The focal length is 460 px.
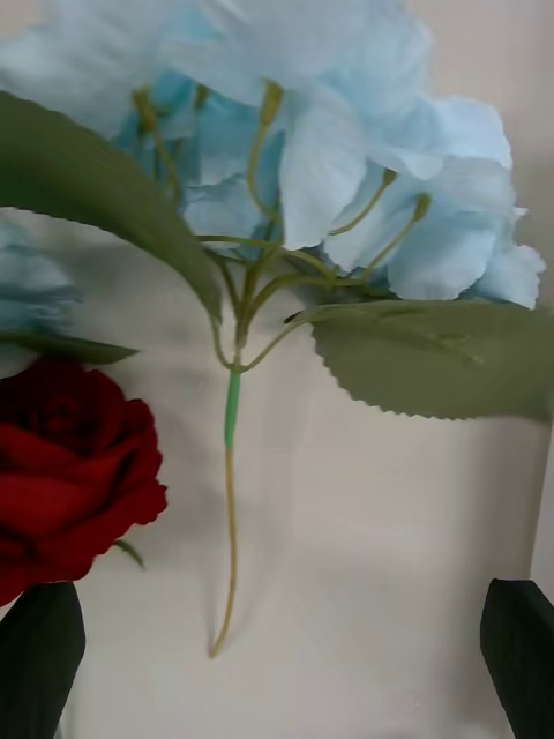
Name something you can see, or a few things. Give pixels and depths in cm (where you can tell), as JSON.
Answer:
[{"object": "outermost hydrangea", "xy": [335, 139]}, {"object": "red rose", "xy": [69, 473], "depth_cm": 16.2}]

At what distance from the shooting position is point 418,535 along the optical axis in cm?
21.9

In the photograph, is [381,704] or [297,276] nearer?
[297,276]

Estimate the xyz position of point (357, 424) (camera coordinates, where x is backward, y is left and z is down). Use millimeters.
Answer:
(-207, -39, 24)

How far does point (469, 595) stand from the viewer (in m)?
0.225

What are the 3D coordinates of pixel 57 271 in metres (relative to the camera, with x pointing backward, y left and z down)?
(-0.138, 0.066, -0.030)

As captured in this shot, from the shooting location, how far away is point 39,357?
0.648 feet

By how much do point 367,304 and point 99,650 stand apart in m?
0.235

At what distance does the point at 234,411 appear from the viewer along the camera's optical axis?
209mm

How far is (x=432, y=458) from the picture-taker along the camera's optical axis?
0.209 metres

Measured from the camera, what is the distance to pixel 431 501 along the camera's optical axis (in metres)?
0.214

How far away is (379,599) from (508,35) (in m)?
0.251

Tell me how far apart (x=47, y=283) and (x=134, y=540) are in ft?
0.477

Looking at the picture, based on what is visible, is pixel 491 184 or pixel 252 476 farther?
pixel 252 476

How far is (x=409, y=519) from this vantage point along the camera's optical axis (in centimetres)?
21.7

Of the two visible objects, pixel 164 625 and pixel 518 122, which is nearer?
pixel 518 122

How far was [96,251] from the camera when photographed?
19.6 cm

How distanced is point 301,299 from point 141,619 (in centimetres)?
18.9
